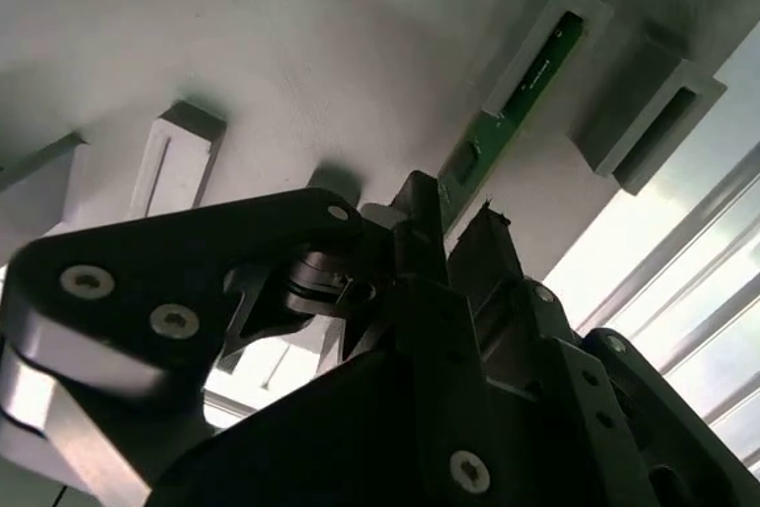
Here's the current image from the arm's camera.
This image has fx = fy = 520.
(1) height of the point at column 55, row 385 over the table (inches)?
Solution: It's 4.4 in up.
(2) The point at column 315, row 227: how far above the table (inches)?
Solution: Its height is 2.7 in.
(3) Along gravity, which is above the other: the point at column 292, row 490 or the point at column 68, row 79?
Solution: It's the point at column 292, row 490.
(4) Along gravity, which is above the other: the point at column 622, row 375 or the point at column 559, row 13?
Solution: The point at column 622, row 375 is higher.
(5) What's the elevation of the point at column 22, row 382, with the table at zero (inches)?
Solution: Its height is 4.3 in.
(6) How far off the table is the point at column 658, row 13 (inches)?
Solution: It's 0.0 in up.
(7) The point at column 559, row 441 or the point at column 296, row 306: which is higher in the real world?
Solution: The point at column 559, row 441 is higher.
